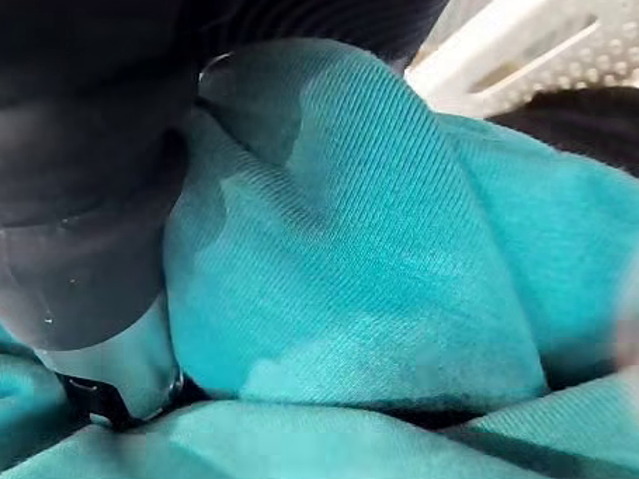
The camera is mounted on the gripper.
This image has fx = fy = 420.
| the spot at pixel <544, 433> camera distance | 7.0 cm |
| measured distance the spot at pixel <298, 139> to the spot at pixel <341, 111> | 0.8 cm |
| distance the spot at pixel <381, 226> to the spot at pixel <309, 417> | 3.3 cm |
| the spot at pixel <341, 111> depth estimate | 6.6 cm |
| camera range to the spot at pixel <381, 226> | 6.6 cm |
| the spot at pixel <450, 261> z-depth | 6.6 cm |
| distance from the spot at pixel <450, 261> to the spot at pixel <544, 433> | 3.1 cm |
